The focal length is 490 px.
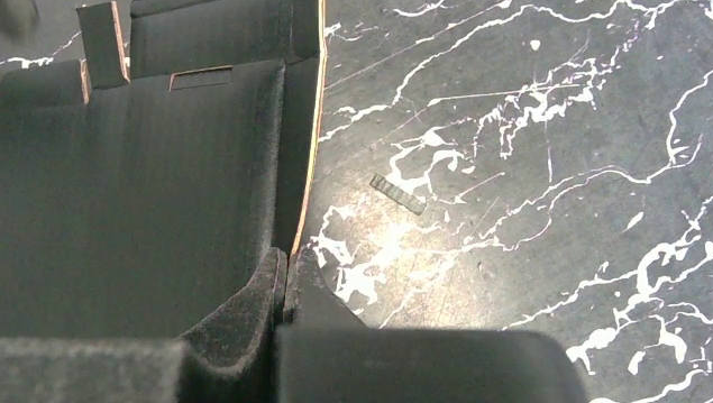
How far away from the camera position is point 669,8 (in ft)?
0.874

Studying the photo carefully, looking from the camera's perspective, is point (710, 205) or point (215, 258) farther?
point (710, 205)

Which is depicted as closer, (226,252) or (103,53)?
(226,252)

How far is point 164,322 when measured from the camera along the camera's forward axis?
0.179 metres

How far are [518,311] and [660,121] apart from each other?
122 mm

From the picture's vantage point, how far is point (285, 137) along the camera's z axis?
6.36 inches

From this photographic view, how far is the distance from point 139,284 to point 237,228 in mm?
51

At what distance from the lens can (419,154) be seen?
9.99 inches

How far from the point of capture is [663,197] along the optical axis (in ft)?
0.839

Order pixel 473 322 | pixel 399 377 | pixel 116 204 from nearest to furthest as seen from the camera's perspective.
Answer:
pixel 399 377 < pixel 116 204 < pixel 473 322

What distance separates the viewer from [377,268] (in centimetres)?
24.7

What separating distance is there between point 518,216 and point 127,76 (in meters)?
0.195

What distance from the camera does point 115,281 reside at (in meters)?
0.191

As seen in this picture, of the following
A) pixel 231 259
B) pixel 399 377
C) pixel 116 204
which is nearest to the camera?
pixel 399 377

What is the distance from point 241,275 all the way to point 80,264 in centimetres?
8.6

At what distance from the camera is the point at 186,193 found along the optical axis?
181mm

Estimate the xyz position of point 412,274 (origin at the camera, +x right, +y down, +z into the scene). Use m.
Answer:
(0.027, 0.037, 0.247)

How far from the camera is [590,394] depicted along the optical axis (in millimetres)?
244

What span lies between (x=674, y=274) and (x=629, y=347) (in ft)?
0.140

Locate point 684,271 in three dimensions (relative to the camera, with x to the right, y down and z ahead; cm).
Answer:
(16.1, 3.4, 25.2)

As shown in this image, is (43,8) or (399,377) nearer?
(399,377)

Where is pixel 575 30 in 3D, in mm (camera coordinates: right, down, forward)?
(114, -89, 263)
